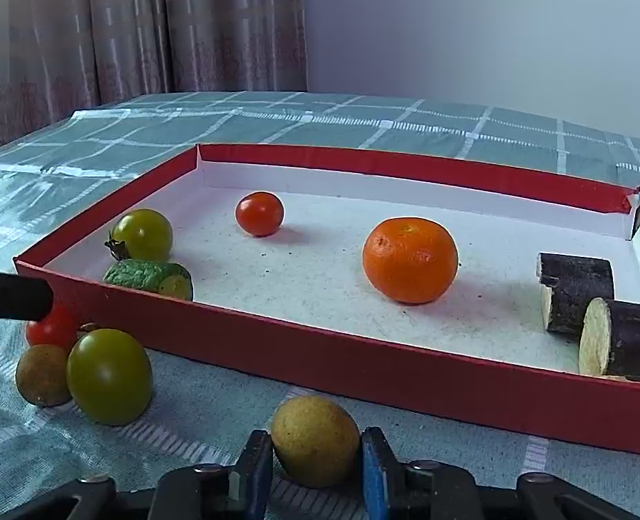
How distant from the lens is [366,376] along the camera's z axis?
0.176 m

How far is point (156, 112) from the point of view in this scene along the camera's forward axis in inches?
25.21

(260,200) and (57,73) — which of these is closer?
(260,200)

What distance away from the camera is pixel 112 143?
0.535 meters

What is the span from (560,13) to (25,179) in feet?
3.414

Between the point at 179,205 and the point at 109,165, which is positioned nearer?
the point at 179,205

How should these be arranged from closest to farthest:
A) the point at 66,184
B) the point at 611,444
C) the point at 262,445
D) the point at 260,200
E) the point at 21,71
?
the point at 262,445
the point at 611,444
the point at 260,200
the point at 66,184
the point at 21,71

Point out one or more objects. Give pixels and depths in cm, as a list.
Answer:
- small yellow-brown fruit (316, 439): 13.0 cm
- small brown fruit (42, 373): 18.1 cm
- green tomato (143, 235): 26.5 cm
- red cherry tomato (259, 214): 29.6 cm
- red tray (494, 413): 16.5 cm

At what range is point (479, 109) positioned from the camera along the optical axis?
2.045 feet

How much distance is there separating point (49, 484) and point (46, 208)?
0.293m

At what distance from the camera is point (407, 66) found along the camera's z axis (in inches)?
48.61

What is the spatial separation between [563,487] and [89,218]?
0.278 meters

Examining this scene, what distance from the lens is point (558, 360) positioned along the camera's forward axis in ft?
0.661

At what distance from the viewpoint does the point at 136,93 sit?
1.008m

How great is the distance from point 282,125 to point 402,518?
502mm

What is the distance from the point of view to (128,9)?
36.61 inches

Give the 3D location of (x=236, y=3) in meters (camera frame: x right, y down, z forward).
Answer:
(-0.213, -0.677, 1.228)

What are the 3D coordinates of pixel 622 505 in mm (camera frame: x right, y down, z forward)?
(100, 77, 135)
